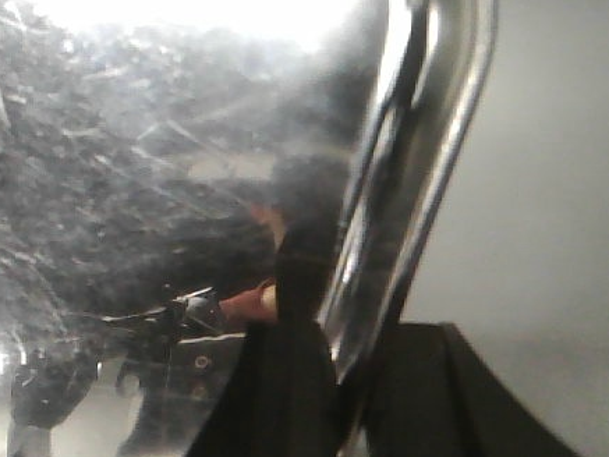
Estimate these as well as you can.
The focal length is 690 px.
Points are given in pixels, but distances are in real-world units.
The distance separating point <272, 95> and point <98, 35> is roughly 3.3 cm.
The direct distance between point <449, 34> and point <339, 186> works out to 3.5 cm.
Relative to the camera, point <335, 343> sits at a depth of 12.4 cm.
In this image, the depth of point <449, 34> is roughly 12.5 cm.
